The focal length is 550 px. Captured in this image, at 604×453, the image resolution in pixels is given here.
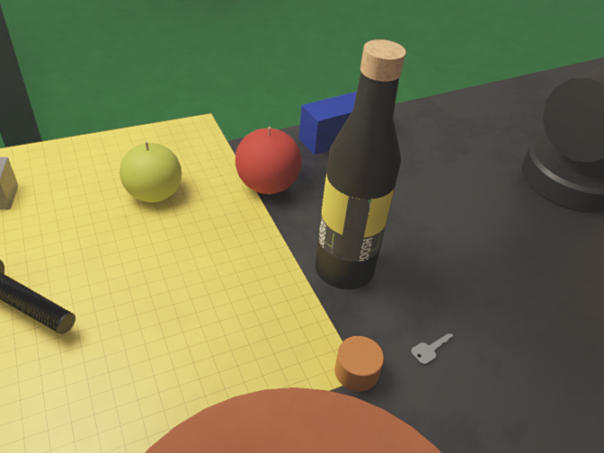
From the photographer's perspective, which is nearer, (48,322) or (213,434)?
(213,434)

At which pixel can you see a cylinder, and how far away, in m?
(359, 363), 0.444 m

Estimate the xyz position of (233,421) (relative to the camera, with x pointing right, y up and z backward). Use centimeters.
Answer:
(-5.1, -14.5, -41.0)

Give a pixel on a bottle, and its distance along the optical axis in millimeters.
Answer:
(361, 173), 436 millimeters

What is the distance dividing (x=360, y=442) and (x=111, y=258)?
11.55 inches

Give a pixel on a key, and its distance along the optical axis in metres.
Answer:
(428,350), 0.483 metres

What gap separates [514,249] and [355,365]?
25.1 centimetres

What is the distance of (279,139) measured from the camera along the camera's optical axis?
0.59 m

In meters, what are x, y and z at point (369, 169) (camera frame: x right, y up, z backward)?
(0.054, 0.045, -0.434)

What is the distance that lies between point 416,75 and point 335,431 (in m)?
2.54

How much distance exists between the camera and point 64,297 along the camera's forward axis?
50.2 centimetres

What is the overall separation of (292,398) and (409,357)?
117 mm

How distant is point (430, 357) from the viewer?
47.9 cm

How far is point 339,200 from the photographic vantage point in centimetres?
46.3

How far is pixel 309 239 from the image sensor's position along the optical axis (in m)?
0.58

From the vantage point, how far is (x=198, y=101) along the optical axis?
2.41 m

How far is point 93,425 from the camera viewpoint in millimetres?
418

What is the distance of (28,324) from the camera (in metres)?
0.48
